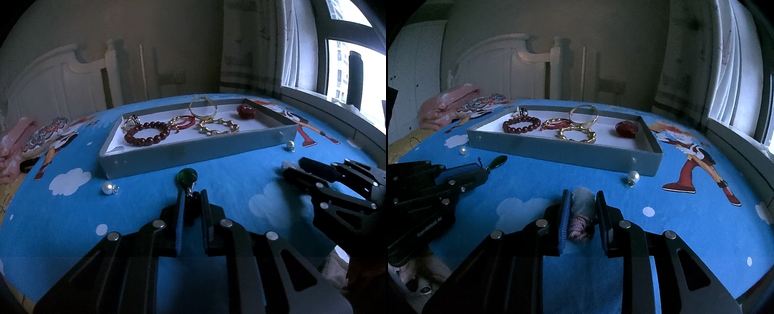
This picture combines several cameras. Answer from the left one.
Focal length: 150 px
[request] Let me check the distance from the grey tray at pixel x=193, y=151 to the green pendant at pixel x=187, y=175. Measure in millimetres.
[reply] approx. 32 mm
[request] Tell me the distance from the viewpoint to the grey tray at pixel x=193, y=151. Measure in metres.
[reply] approx. 0.169 m
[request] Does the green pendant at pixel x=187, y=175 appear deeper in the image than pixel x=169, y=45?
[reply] nope
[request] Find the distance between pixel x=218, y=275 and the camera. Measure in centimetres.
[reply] approx. 7.6 cm
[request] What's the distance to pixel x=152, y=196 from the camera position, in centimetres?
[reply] approx. 13.9 cm
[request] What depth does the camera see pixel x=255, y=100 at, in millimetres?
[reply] approx. 475 mm
